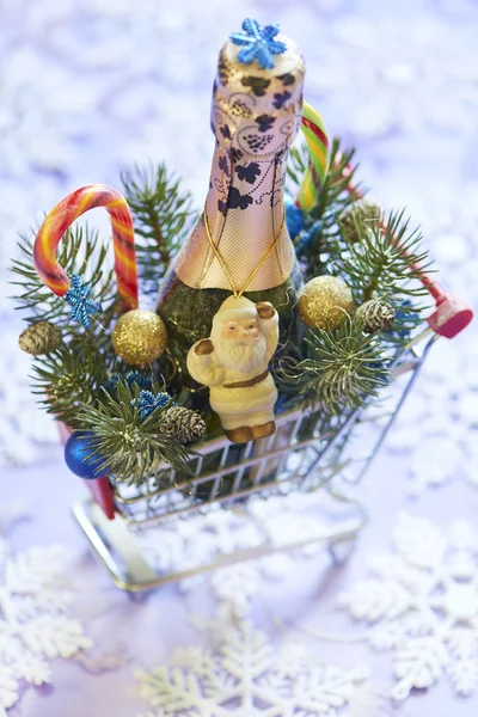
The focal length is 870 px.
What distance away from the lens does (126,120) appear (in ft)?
3.59

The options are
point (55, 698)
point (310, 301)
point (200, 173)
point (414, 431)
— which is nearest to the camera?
point (310, 301)

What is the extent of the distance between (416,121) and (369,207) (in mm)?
518

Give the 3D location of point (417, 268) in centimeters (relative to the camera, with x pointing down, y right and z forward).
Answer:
(-6, 13, 62)

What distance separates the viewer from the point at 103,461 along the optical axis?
57cm

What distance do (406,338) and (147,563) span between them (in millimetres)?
310

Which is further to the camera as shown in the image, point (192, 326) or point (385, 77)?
point (385, 77)

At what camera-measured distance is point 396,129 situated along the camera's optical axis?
1.11 metres

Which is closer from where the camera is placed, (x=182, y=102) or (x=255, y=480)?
(x=255, y=480)

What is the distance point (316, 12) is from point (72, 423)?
0.84 metres

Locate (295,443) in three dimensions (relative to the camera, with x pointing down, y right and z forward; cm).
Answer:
(6, 4, 65)

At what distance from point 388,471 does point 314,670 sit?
218 mm

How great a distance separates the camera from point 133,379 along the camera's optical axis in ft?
1.96

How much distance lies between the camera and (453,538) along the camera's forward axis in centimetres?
81

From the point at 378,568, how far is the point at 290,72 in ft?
1.55

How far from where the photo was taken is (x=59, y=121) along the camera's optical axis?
3.53 ft

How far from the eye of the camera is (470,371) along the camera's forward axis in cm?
92

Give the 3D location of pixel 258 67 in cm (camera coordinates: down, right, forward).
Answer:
(-16, 1, 48)

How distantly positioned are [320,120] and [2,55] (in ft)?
2.28

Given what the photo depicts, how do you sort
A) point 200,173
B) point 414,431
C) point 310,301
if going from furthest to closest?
point 200,173
point 414,431
point 310,301

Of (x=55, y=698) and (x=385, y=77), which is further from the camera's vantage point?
(x=385, y=77)

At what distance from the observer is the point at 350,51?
118 centimetres

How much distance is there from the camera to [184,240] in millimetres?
614
